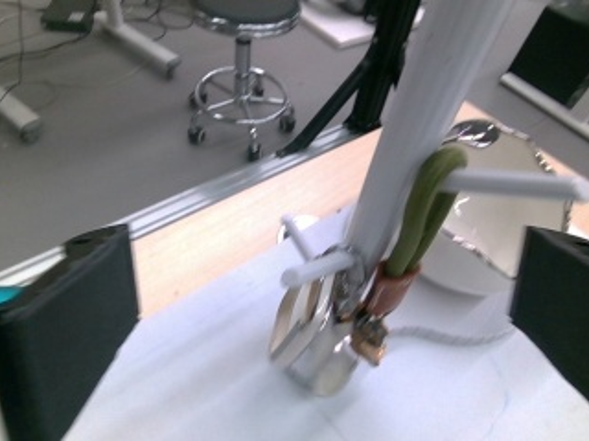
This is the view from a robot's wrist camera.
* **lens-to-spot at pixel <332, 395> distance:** 27.5 cm
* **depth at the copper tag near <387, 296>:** 18.7 cm
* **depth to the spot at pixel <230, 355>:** 28.3 cm
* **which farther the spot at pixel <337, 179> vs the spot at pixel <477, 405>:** the spot at pixel <337, 179>
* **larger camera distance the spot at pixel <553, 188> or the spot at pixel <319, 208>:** the spot at pixel <319, 208>
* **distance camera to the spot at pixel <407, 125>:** 12.8 cm
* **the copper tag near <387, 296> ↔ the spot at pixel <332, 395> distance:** 12.4 cm
